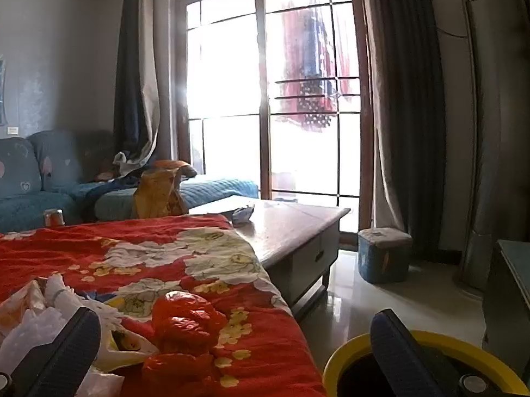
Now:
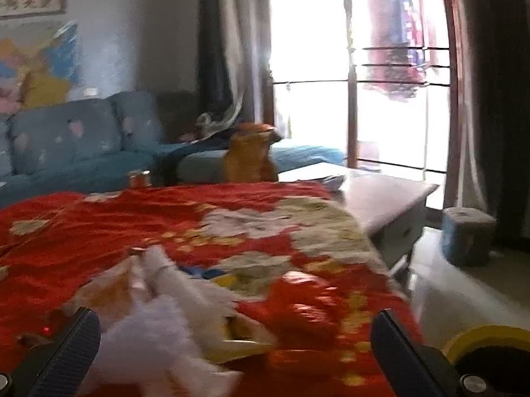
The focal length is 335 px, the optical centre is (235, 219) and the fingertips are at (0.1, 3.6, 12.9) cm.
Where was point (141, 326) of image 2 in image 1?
[31, 330]
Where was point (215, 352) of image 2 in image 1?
[103, 362]
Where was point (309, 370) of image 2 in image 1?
[179, 372]
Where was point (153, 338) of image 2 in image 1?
[39, 339]
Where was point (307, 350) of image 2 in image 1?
[176, 354]
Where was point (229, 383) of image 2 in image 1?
[110, 383]
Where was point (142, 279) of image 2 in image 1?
[41, 301]
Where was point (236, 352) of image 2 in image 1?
[121, 361]
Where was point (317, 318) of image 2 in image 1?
[188, 327]
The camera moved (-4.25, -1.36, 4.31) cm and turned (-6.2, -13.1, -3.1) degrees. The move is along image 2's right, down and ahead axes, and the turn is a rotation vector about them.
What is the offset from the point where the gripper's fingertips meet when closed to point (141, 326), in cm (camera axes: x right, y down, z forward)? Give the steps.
Match in image 1: (31, 330)
Lens distortion: too large to triangulate
Estimated depth ≈ 17.5 cm
Right of the camera ≈ -5.2 cm
Down from the camera ≈ 5.9 cm
Offset = (right, down, depth) − fingertips = (-5.2, 5.9, 17.5) − (0.1, 3.6, 12.9) = (-5.3, 2.3, 4.6) cm
Between the fingers? no
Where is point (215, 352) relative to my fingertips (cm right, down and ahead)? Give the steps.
Match in image 1: (103, 362)
Lens distortion: too large to triangulate
Estimated depth ≈ 24.8 cm
Right of the camera ≈ -1.6 cm
Down from the camera ≈ 10.4 cm
Offset = (right, down, depth) − fingertips = (-1.6, 10.4, 24.8) − (0.1, 3.6, 12.9) = (-1.7, 6.8, 11.9) cm
Between the fingers? no
